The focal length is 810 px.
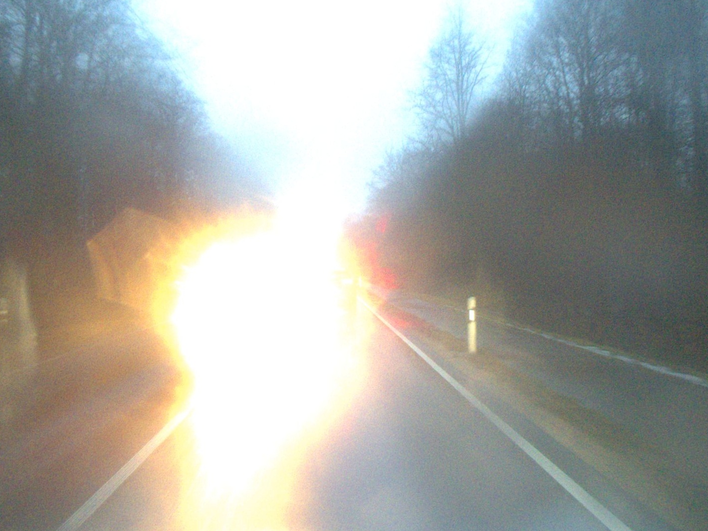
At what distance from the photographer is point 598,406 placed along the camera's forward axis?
9.33 meters

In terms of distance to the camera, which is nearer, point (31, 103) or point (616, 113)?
point (616, 113)

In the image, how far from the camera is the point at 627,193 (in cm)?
2485

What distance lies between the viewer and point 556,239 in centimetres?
3401

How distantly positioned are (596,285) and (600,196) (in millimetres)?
5087

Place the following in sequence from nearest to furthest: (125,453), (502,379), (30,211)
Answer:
1. (125,453)
2. (502,379)
3. (30,211)

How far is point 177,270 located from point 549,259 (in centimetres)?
3386

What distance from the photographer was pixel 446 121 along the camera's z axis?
179ft

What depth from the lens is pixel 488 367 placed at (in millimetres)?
13007

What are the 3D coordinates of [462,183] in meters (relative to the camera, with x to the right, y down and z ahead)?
(7.41, -5.36, 55.22)

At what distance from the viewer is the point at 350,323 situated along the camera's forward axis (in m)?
25.0

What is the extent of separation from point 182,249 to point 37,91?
29.5m

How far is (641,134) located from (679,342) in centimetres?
594

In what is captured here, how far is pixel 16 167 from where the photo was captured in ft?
120

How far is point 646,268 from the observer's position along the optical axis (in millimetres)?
23959

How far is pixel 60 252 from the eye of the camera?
44206 mm

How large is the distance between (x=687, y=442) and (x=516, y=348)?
299 inches

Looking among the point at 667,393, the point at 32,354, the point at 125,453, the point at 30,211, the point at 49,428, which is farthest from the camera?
the point at 30,211

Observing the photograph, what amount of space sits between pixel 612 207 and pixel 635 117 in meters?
6.30

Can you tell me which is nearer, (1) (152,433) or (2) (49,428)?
(1) (152,433)

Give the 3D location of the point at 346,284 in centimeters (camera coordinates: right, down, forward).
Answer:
(-25, 58, 2504)

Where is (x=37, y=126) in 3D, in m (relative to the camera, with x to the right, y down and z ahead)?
(-12.69, -5.32, 32.17)
